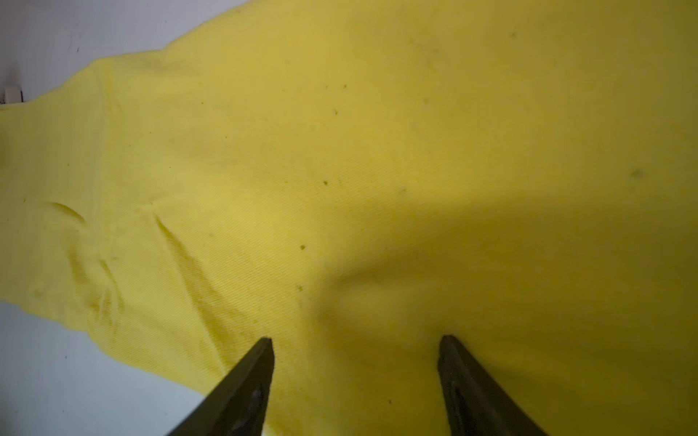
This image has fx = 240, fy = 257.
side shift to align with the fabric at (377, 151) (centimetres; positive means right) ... 1
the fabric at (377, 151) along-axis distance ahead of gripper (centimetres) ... 5
